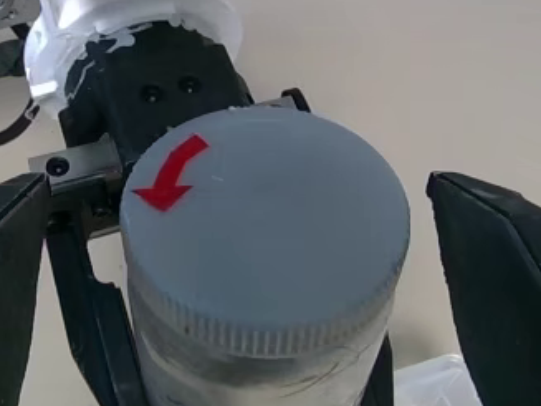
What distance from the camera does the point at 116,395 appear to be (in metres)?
0.15

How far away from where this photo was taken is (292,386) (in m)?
0.11

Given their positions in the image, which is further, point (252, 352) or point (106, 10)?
point (106, 10)

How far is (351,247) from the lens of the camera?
10.7 cm

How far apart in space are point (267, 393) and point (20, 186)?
0.180 ft

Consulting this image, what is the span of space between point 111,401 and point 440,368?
0.17m

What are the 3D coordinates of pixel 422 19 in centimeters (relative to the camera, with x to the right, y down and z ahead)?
(11.0, -13.4, 48.2)

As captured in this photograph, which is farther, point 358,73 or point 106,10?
point 358,73

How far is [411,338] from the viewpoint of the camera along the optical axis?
317 millimetres

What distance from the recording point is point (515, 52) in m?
0.46

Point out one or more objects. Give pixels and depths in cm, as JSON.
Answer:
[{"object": "grey round lid", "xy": [263, 217], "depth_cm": 11.0}]

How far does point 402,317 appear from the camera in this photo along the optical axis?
324mm

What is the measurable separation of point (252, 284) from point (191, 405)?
0.113 ft

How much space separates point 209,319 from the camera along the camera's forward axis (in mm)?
98

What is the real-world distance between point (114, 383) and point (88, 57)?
8.3 centimetres

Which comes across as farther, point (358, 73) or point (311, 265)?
point (358, 73)

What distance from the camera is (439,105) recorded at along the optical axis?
0.42m

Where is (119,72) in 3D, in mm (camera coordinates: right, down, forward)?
(-39, -34, 163)
